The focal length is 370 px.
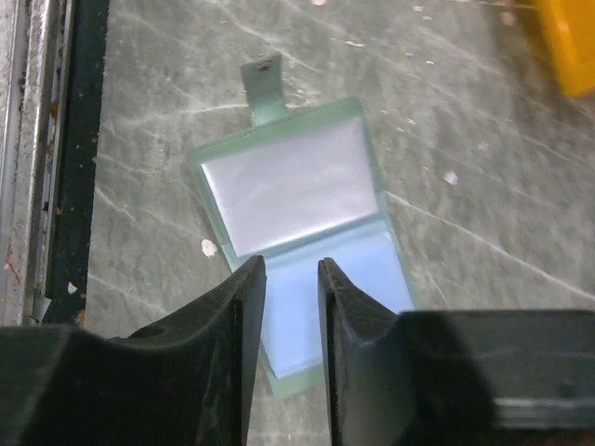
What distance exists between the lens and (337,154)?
221mm

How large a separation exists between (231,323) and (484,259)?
0.20m

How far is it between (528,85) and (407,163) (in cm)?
9.7

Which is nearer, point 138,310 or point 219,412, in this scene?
point 219,412

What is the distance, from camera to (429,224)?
0.23 metres

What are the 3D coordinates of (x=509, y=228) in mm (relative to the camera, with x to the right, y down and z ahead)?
(134, 5, 236)

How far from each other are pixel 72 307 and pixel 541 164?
321 mm

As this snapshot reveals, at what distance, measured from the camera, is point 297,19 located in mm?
231

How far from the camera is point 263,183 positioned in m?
0.22

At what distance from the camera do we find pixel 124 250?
22.3cm

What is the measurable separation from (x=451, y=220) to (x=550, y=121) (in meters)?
0.10

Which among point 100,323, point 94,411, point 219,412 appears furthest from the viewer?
point 100,323

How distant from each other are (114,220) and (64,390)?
0.21m

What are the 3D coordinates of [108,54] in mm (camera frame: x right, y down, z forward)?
(-122, -103, 225)

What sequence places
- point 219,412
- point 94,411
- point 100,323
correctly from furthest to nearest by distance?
point 100,323
point 219,412
point 94,411

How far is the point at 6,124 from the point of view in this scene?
0.725ft

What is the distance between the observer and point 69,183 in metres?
0.24

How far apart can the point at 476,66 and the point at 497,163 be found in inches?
2.54

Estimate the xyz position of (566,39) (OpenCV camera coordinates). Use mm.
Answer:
(149, -103, 205)

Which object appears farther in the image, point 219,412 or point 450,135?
point 450,135

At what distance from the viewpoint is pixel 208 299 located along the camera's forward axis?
0.09 meters

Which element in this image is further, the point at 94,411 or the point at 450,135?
the point at 450,135

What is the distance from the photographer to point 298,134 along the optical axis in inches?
8.73
